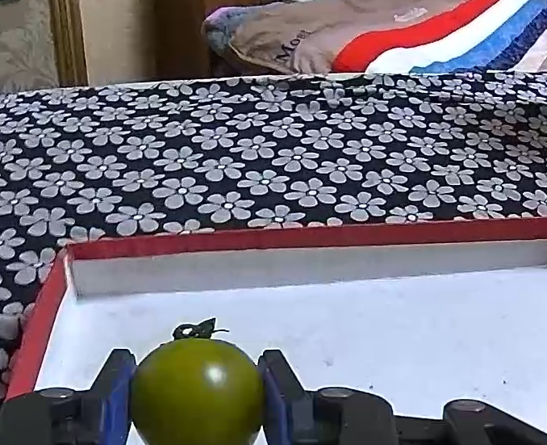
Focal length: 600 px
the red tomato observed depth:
Not visible
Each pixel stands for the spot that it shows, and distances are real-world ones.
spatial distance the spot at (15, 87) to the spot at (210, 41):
399 mm
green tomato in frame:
Yes
